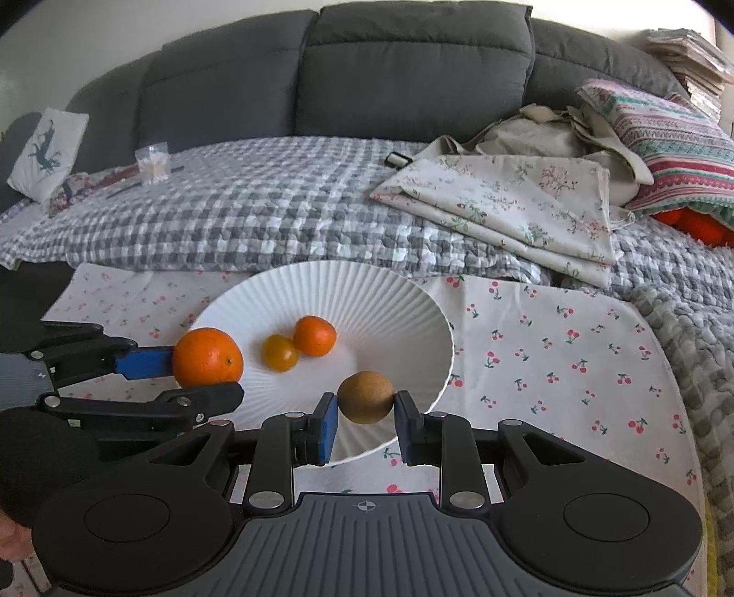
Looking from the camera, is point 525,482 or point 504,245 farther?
point 504,245

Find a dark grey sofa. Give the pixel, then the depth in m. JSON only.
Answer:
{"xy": [413, 69], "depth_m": 0.639}

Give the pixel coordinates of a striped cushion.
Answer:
[670,147]

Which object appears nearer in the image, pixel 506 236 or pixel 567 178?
pixel 506 236

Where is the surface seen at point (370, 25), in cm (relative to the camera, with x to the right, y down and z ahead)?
(0.7, -73.8, 63.2)

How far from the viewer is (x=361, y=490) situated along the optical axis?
201 millimetres

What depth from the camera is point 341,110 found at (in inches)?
28.14

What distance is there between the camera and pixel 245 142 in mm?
740

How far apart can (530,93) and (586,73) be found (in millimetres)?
187

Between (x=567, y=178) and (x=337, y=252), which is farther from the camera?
(x=567, y=178)

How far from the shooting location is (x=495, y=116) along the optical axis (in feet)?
2.08

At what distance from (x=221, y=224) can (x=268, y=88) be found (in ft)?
1.97

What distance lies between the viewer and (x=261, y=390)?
0.25m

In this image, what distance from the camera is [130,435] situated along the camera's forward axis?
0.10 m

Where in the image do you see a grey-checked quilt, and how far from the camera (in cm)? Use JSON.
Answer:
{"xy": [252, 215], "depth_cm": 39.5}

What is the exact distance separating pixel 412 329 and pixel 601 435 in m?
0.18

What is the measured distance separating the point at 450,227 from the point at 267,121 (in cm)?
67.8

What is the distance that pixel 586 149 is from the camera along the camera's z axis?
1.483ft

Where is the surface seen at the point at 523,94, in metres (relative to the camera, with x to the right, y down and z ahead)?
(0.368, -0.526, 0.624)

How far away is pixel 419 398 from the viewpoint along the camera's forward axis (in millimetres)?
214
